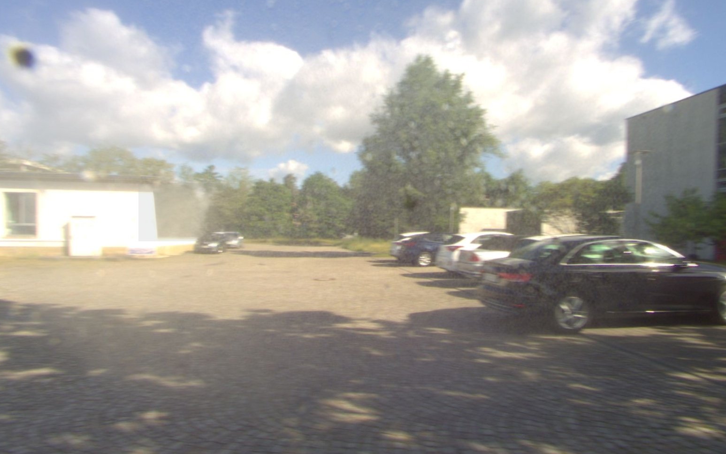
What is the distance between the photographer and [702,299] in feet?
23.2

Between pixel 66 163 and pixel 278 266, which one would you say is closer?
pixel 278 266

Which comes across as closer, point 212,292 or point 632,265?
point 632,265

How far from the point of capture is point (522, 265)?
7.10 meters

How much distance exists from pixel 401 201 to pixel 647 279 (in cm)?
1908

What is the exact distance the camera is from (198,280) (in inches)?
602

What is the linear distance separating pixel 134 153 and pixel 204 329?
74229 mm

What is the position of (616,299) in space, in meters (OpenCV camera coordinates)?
(3.80, 1.04, 6.79)

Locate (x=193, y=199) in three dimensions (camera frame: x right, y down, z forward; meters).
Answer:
(-13.05, -1.99, 35.86)

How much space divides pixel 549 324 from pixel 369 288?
584 centimetres

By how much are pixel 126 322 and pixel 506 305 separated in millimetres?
6913

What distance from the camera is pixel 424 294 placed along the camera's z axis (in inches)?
454

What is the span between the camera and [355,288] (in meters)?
12.8

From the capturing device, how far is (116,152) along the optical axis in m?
72.6

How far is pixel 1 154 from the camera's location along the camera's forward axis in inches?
2760

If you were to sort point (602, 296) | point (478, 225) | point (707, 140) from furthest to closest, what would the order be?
point (478, 225), point (707, 140), point (602, 296)

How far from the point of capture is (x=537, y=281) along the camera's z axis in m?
6.72

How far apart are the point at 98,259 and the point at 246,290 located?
14138mm

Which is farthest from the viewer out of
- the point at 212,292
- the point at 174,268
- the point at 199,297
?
the point at 174,268

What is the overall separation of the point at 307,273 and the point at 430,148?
12213 millimetres

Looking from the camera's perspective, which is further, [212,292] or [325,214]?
[325,214]

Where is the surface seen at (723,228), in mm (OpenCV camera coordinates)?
(11201, 40, 14090)

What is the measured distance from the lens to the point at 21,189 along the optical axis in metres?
24.5
